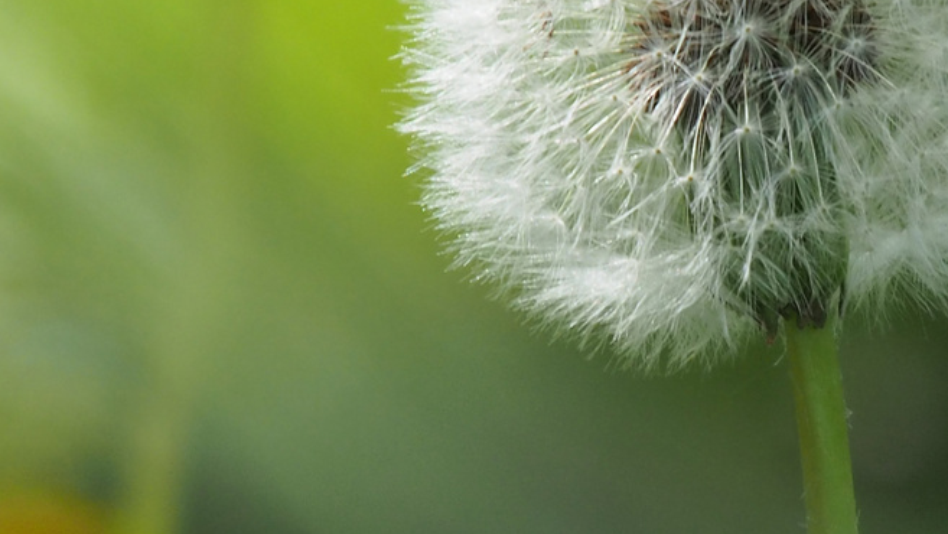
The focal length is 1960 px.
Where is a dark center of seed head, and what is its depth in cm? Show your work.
Location: (751, 51)
Edge pixels: (629, 80), (872, 26)
Span in the image = √((872 - 629)² + (80 - 26)²) = 249 px
Physical span ≈ 1.6 cm
Distance = focal length · physical span / span in the image = 1960 · 1.6 / 249 = 12.6 cm
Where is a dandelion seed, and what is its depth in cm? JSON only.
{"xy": [753, 55], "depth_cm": 12.5}
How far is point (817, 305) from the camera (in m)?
0.115
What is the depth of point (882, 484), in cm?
18.7
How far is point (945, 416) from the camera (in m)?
0.187
